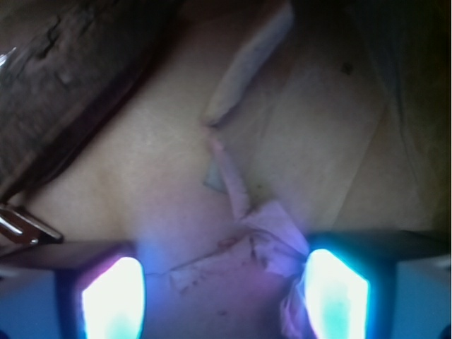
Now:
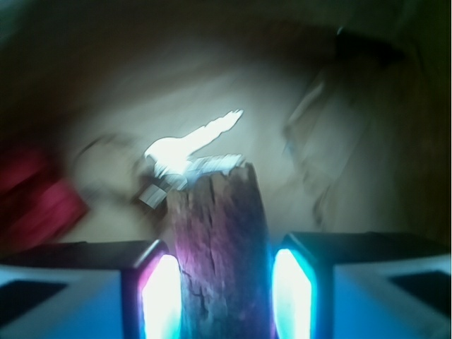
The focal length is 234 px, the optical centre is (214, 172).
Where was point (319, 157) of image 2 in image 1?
[278, 185]
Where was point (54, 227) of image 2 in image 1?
out of view
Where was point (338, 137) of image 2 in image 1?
[315, 138]
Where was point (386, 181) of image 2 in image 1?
[413, 223]
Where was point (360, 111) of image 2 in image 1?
[357, 81]
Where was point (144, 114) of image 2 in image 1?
out of view
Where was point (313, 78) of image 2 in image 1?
[254, 12]
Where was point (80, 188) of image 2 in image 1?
out of view
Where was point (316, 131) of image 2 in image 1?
[266, 126]
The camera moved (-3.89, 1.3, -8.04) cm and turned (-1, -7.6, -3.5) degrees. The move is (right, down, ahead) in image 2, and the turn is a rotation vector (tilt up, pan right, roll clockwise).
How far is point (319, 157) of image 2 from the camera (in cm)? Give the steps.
Same point in image 1: (278, 185)
Lens distortion: small
Without the rotation = (278, 185) rotated by (1, 7.6, 3.5) degrees = (312, 186)
Shift in y = 186 - 157 = 29 px
Pixels from centre = 186 - 172 = 14 px
Depth = (focal length * move down - pixels from centre * move ahead) / shift = (234 * 1.3 - 14 * (-8.04)) / 29 = (304.2 - (-112.56)) / 29 = 416.76 / 29 = 14.4 cm
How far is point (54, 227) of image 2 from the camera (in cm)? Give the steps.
Same point in image 1: out of view, so can't triangulate
Depth: about 12.5 cm
